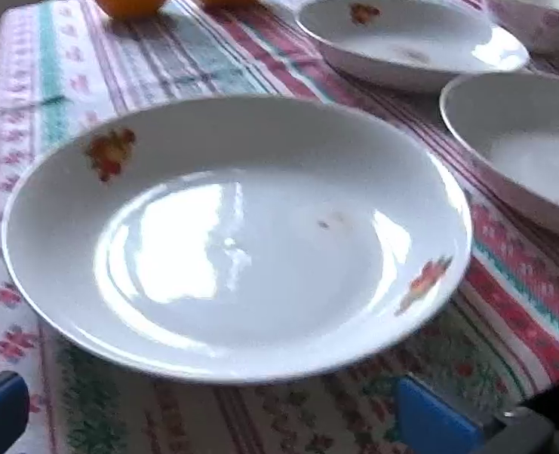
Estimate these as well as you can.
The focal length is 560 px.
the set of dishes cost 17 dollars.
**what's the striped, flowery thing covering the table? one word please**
tablecloth

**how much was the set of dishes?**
17 dollars

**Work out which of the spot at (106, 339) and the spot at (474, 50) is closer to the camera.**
It looks like the spot at (106, 339) is nearer.

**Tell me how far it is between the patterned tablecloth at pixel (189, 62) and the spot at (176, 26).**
Approximately 9.5 centimetres.

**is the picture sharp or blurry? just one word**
blurry

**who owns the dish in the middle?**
i can't tell who owns it from the photo.

